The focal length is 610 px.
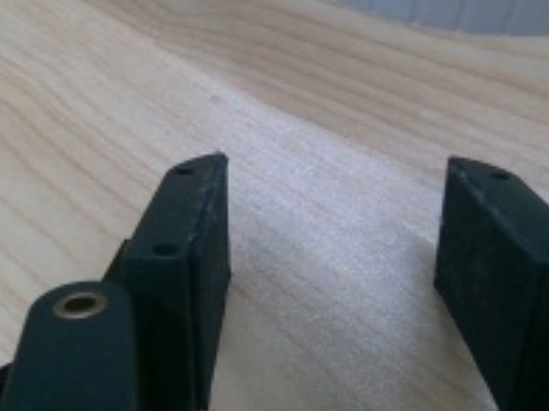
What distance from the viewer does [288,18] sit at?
14.2cm

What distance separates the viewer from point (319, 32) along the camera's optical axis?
13.9 centimetres

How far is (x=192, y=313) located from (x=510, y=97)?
3.48 inches

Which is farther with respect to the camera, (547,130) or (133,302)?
(547,130)

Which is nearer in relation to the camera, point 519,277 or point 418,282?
point 519,277

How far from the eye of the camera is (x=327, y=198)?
4.66 inches

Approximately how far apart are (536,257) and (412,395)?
0.042 metres

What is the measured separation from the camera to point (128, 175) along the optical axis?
0.124 meters

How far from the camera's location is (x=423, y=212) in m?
0.116

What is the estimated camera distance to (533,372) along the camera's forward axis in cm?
7.2

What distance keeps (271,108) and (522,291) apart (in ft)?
0.239

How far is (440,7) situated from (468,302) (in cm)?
7.6

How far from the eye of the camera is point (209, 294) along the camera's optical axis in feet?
0.263

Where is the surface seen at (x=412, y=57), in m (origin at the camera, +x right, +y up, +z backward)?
(0.031, 0.033, -0.134)

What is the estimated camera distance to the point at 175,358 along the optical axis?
73 mm

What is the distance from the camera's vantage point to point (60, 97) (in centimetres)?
13.5

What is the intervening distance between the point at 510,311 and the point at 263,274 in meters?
0.049

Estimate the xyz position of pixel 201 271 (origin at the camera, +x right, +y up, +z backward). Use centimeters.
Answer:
(-0.9, -0.8, -7.5)

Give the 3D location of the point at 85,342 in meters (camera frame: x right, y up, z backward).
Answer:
(-0.019, -0.014, -0.062)

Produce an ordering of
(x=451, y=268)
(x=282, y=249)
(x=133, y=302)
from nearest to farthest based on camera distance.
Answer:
(x=133, y=302), (x=451, y=268), (x=282, y=249)

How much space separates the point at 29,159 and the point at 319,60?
0.214 ft

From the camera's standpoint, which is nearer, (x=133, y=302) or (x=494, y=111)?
(x=133, y=302)

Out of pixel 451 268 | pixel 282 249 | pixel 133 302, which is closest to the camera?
pixel 133 302
